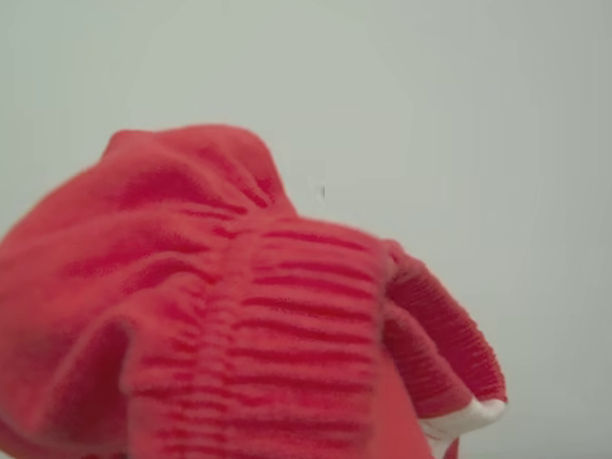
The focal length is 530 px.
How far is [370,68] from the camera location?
1.835 ft

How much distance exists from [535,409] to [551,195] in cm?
23.4

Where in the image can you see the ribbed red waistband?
[266, 362]

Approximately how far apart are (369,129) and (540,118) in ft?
0.522

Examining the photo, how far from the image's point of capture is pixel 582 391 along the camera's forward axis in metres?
0.600

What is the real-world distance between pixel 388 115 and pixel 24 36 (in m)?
0.387

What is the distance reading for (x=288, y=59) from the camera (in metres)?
0.558

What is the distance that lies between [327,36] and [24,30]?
1.032ft

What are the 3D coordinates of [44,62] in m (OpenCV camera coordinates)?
(-0.278, -0.178, 0.559)

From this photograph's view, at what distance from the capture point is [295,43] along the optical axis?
557 mm

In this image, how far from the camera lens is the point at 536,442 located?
60.8cm

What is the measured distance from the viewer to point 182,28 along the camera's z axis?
555 millimetres

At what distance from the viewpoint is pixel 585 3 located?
55.0cm

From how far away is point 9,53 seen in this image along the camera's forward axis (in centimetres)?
55.8

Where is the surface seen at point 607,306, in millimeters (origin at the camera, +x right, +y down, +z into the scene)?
(309, 82, 587)
